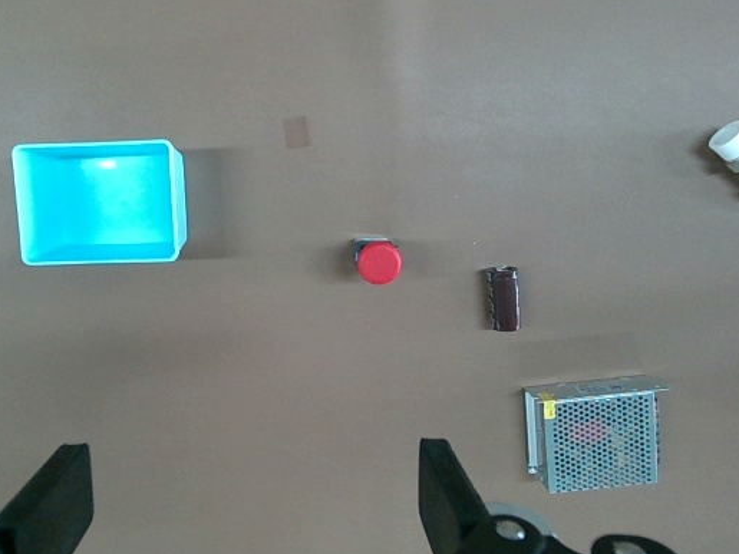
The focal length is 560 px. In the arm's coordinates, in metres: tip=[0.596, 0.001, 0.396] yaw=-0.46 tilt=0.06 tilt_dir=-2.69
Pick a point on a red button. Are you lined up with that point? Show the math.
Red button: at (380, 259)
Spot straight below the gripper: (298, 252)
Error right in the picture: about 0.075 m
Error up in the picture: about 0.004 m
Picture right, in the arm's axes = (cos(yaw), sin(yaw)) = (cos(-0.46), sin(-0.46)) = (0.896, -0.444)
Picture up, in the arm's axes = (-sin(yaw), cos(yaw)) = (0.444, 0.896)
Move = error right * picture right + error up * picture up = 0.075 * (0.896, -0.444) + 0.004 * (0.444, 0.896) = (0.069, -0.030) m
Target = tip + move = (0.596, 0.001) + (0.069, -0.030) = (0.665, -0.029) m
Length of the move = sqrt(0.069^2 + (-0.030)^2) = 0.075 m
Lined up (within 0.02 m)? 0.075 >= 0.02, so no
